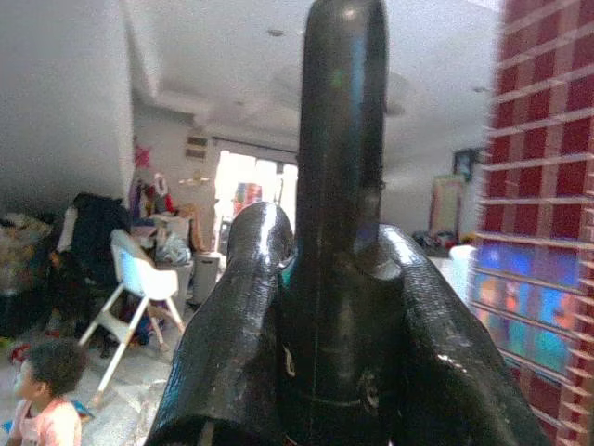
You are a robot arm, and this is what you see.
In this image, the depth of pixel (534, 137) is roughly 490 millimetres.
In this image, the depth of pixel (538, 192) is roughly 474 millimetres.
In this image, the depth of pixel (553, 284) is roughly 445 millimetres.
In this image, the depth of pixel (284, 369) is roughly 62 millimetres.
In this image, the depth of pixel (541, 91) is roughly 491 millimetres.
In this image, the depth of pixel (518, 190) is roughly 501 millimetres.
